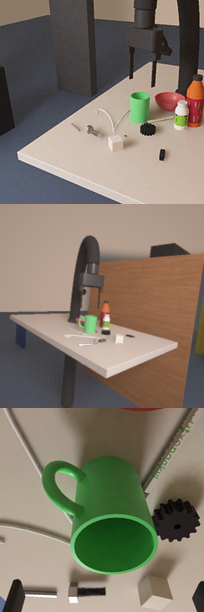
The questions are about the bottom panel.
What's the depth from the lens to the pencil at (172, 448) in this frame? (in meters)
0.207 m
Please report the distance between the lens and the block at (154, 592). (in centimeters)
31.8 cm
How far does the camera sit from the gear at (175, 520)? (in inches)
9.8 in
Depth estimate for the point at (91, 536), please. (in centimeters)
21.2 cm
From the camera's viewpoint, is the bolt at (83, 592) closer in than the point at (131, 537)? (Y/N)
N
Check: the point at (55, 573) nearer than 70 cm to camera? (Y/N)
Y
